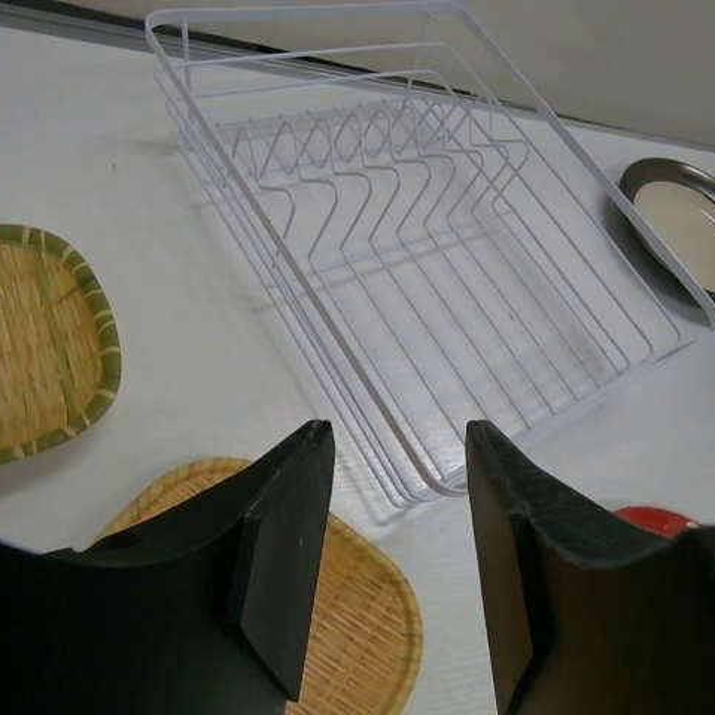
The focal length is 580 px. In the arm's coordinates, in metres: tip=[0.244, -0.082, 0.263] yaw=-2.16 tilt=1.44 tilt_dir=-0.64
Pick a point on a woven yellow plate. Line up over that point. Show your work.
Woven yellow plate: at (30, 350)
Going straight down, the gripper lands at: (272, 599)
Error right in the picture ≈ -0.173 m
Error up in the picture ≈ 0.140 m
Picture right, in the arm's axes = (cos(yaw), sin(yaw)) = (cos(-2.16), sin(-2.16)) = (-0.556, -0.831)
Picture up, in the arm's axes = (-sin(yaw), cos(yaw)) = (0.831, -0.556)
Move = error right × picture right + error up × picture up = -0.173 × (-0.556, -0.831) + 0.140 × (0.831, -0.556) = (0.213, 0.066) m
Goal = tip + move = (0.244, -0.082) + (0.213, 0.066) = (0.457, -0.016) m
Distance to move = √(0.213² + 0.066²) = 0.223 m
Lined up to begin with (within 0.02 m)? 0.223 ≥ 0.02, so no
